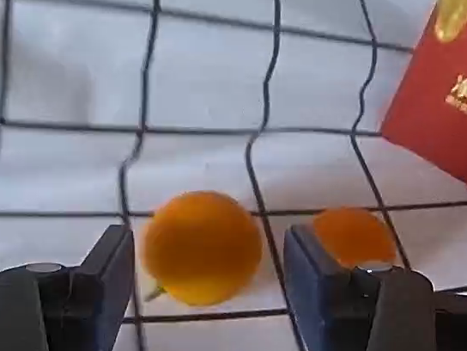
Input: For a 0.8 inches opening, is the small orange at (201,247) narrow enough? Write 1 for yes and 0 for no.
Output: 0
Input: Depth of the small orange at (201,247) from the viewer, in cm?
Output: About 17.3 centimeters
